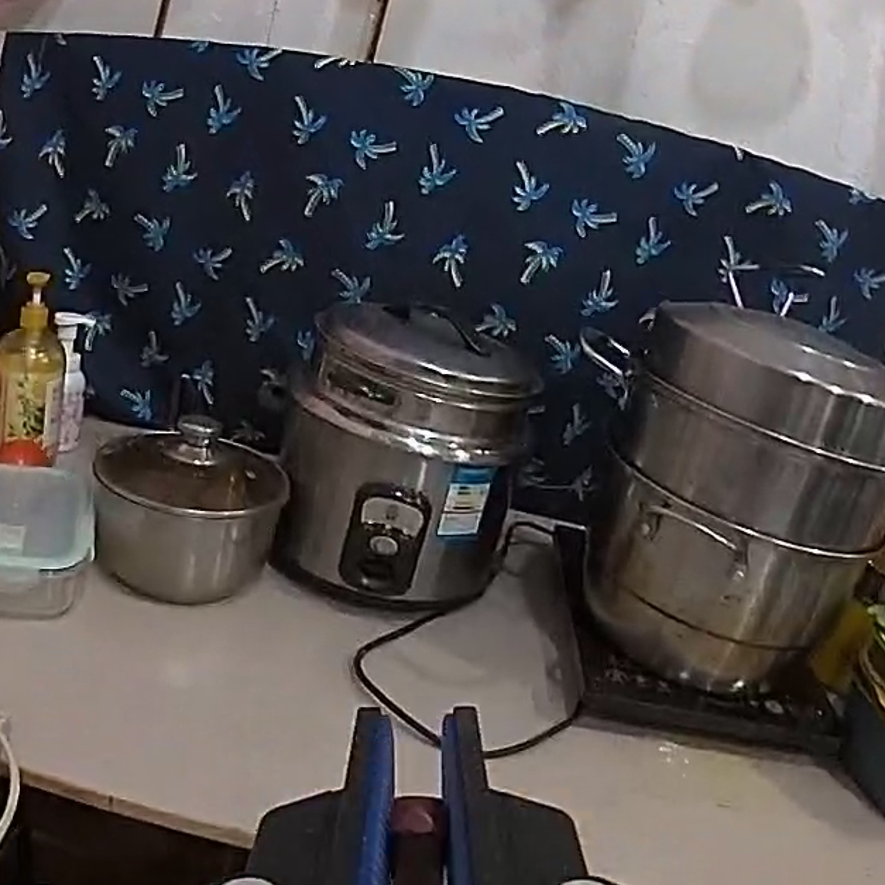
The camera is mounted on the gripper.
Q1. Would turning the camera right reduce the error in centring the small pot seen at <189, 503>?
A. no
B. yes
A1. A. no

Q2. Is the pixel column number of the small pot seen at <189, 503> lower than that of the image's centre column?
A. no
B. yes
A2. B. yes

